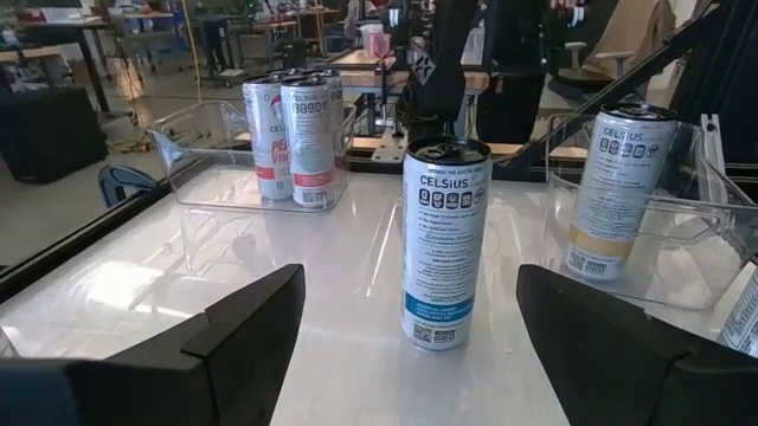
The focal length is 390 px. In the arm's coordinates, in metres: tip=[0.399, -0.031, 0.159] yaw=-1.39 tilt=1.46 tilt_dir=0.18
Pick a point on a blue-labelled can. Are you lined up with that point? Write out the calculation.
Blue-labelled can: at (441, 241)
Going straight down, the gripper lands: below the image
Error right in the image ≈ 0.028 m
Error up in the image ≈ 0.129 m
Image right, in the arm's axes = (cos(yaw), sin(yaw)) = (cos(-1.39), sin(-1.39)) = (0.180, -0.984)
Image up, in the arm's axes = (-sin(yaw), cos(yaw)) = (0.984, 0.180)
Move = error right × image right + error up × image up = 0.028 × (0.180, -0.984) + 0.129 × (0.984, 0.180) = (0.132, -0.004) m
Target = tip + move = (0.399, -0.031) + (0.132, -0.004) = (0.531, -0.035) m
Distance to move = √(0.132² + (-0.004)²) = 0.132 m
Lined up (within 0.02 m)? 0.132 ≥ 0.02, so no
